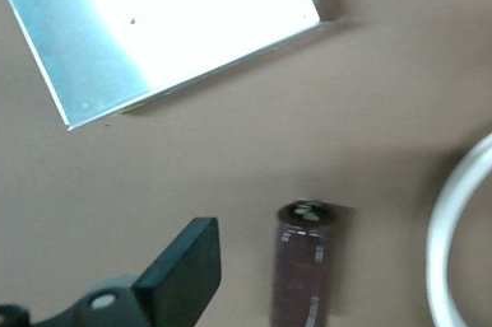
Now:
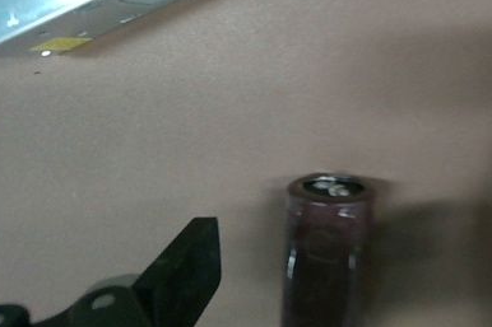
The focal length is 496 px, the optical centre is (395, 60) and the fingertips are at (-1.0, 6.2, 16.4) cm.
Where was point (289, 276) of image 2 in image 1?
[277, 274]
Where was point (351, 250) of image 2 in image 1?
[318, 258]
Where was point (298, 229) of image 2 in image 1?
[282, 243]
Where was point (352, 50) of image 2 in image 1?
[324, 115]
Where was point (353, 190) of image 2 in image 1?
[321, 216]
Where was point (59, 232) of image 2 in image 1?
[122, 234]
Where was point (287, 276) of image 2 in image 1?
[275, 274]
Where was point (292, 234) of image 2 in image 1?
[278, 246]
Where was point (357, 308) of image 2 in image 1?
[322, 295]
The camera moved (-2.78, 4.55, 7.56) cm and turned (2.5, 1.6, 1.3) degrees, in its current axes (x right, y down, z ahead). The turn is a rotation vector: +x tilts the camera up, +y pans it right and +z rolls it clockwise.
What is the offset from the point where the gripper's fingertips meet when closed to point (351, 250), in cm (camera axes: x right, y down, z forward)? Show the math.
In image 1: (318, 258)
Lens distortion: small
Without the rotation = (318, 258) rotated by (-2.5, -1.6, -1.3) degrees = (307, 286)
Parallax in x = 307 - 351 = -44 px
Pixels from centre = 307 - 395 = -88 px
Depth = (focal length · move right - pixels from centre · move ahead) / parallax = (496 · (-2.78) - (-88) · 7.56) / (-44) = (-1378.88 - (-665.28)) / (-44) = -713.6 / (-44) = 16.2 cm
Right of the camera = (x - centre x) · depth / focal length = (351 - 395) · 16.2 / 496 = -1.4 cm
Down from the camera = (y - centre y) · depth / focal length = (250 - 60) · 16.2 / 496 = 6.2 cm
Offset = (right, down, depth) - fingertips = (-1.4, 6.2, 16.2) - (-1.0, 6.2, 16.4) = (-0.4, 0.0, -0.2) cm
Is that point where the fingertips would close? yes
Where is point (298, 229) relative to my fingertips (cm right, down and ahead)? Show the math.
In image 1: (282, 243)
Lens distortion: small
Without the rotation = (282, 243) rotated by (-2.5, -1.6, -1.3) degrees = (270, 272)
Parallax in y = 272 - 229 = 43 px
Pixels from centre = 272 - 60 = 212 px
Depth = (focal length · move down - pixels from centre · move ahead) / parallax = (496 · 4.55 - 212 · 7.56) / 43 = (2256.8 - 1602.72) / 43 = 654.08 / 43 = 15.2 cm
Right of the camera = (x - centre x) · depth / focal length = (298 - 395) · 15.2 / 496 = -3.0 cm
Down from the camera = (y - centre y) · depth / focal length = (229 - 60) · 15.2 / 496 = 5.2 cm
Offset = (right, down, depth) - fingertips = (-3.0, 5.2, 15.2) - (-1.0, 6.2, 16.4) = (-2.0, -1.0, -1.2) cm
Is that point where the fingertips would close? maybe
